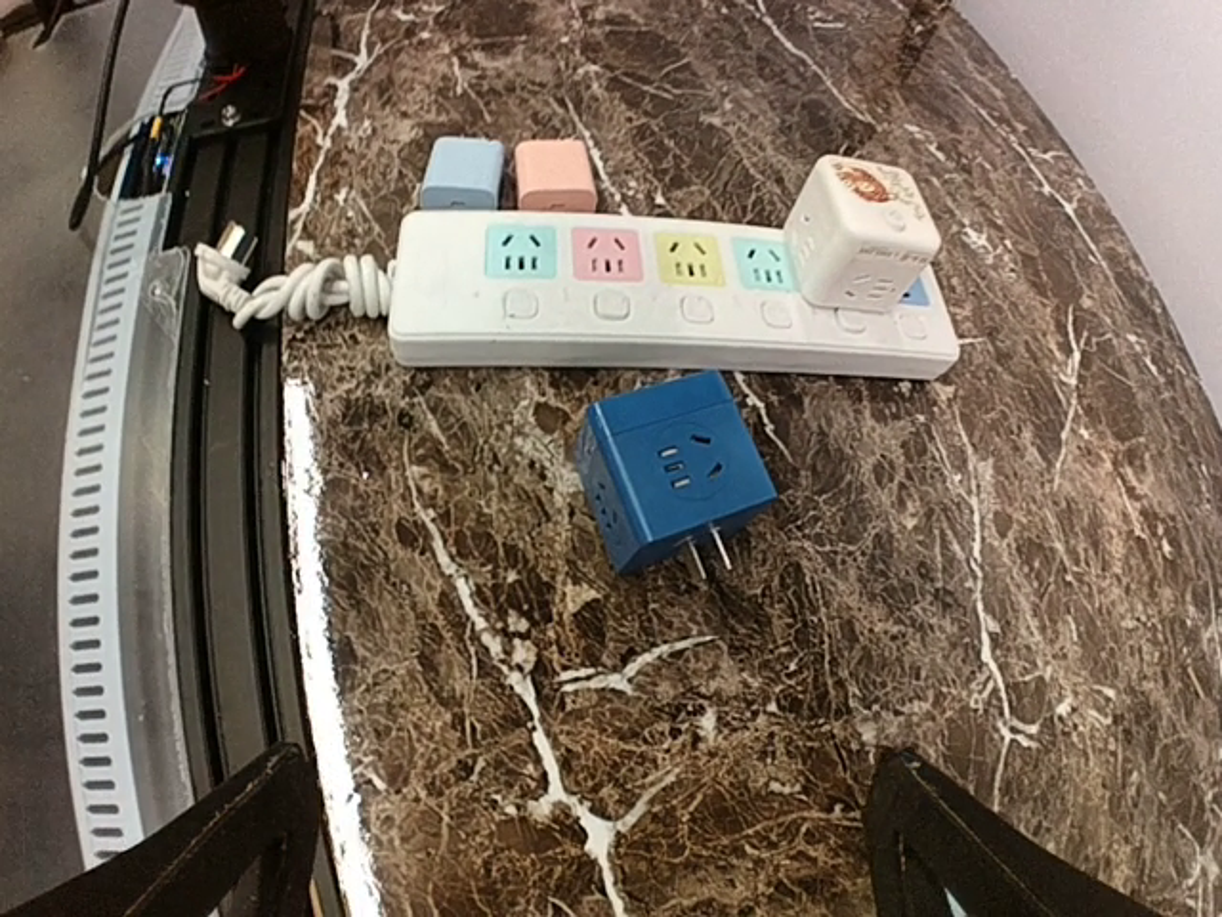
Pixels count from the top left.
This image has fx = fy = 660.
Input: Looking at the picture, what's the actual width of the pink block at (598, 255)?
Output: 3.3 centimeters
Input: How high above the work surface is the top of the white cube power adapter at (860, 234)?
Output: 9.2 centimeters
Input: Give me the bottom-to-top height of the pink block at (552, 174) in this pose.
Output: 2.7 centimeters
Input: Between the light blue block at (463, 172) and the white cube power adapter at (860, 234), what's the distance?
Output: 20.5 centimeters
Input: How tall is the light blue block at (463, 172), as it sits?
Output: 2.7 centimeters
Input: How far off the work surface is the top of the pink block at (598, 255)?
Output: 3.0 centimeters
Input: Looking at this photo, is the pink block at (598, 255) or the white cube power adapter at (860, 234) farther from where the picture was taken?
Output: the pink block
